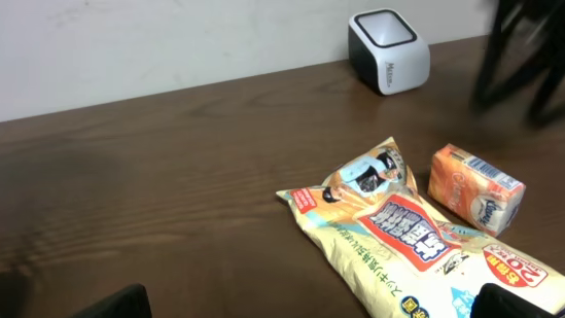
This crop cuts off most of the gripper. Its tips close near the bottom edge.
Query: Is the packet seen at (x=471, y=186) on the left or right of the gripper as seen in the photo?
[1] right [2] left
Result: [1] right
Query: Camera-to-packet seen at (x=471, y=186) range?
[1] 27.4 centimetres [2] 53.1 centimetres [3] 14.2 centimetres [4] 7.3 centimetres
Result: [1] 27.4 centimetres
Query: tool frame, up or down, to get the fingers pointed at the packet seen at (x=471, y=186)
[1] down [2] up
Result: [1] down
